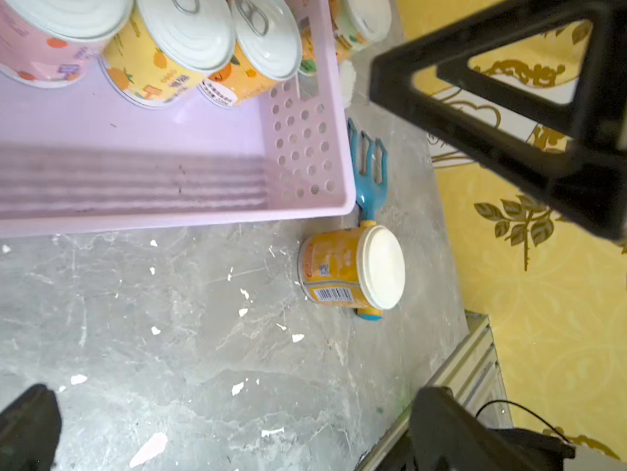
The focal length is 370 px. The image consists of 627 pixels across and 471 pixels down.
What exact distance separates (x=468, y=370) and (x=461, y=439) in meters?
0.61

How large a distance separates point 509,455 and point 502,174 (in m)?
0.07

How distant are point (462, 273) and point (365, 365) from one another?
0.38 m

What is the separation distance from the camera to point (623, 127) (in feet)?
0.34

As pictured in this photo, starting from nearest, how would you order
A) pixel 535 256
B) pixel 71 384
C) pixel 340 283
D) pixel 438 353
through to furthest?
1. pixel 71 384
2. pixel 340 283
3. pixel 438 353
4. pixel 535 256

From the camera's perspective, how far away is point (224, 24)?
23.7 cm

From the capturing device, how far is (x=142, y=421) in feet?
0.77

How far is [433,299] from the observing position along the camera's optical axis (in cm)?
59.6

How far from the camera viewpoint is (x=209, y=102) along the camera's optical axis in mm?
300

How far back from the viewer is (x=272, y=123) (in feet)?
1.12

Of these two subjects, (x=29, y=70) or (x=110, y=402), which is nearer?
(x=29, y=70)

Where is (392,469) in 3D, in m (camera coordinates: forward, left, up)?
(0.436, -0.073, -0.222)

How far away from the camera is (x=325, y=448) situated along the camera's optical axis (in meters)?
0.38

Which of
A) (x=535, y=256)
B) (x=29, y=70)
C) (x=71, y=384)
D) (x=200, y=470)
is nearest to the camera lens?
(x=29, y=70)

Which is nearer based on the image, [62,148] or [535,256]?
[62,148]

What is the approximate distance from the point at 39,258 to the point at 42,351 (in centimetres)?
4.9

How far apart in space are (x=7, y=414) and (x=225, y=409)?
228mm

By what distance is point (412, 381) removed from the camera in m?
0.52

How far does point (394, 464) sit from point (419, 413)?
1.270 feet

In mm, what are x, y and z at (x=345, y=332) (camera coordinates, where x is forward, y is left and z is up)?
(419, -28, -93)

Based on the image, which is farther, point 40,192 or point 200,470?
point 200,470

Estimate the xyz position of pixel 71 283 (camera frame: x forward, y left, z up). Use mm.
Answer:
(203, 146, -28)

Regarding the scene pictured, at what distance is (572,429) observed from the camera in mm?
719
